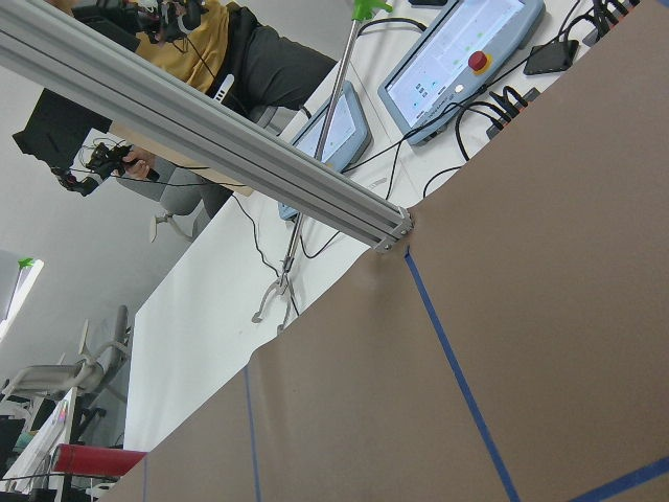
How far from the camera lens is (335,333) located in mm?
727

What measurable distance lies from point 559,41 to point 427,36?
28.4 centimetres

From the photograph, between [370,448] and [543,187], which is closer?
[543,187]

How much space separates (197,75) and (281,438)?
1.195m

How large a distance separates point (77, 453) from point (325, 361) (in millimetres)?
828

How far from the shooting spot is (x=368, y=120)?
104.2 centimetres

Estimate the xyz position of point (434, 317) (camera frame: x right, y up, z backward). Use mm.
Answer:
(122, -84, -597)

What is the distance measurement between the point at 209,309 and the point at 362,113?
2.190 feet

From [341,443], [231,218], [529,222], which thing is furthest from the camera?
[231,218]

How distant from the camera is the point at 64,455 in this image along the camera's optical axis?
1159mm

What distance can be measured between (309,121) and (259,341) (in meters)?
0.534

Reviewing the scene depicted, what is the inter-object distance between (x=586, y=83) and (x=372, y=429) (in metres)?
0.482

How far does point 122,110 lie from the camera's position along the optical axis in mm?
463

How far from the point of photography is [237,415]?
2.793 feet

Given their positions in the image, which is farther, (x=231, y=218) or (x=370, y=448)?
(x=231, y=218)

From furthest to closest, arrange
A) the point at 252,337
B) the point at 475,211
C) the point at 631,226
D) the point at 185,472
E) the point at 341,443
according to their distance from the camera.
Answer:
1. the point at 252,337
2. the point at 185,472
3. the point at 341,443
4. the point at 475,211
5. the point at 631,226

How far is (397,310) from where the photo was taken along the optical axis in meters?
0.646

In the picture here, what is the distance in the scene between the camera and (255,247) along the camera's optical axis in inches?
48.64

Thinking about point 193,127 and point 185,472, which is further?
point 185,472

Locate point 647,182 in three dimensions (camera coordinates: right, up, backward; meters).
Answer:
(0.296, 0.064, -0.458)

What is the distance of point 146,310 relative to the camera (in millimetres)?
1691

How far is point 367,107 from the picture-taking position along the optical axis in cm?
106.3

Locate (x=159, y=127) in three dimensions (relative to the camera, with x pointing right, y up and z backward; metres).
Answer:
(-0.177, 0.123, -0.485)
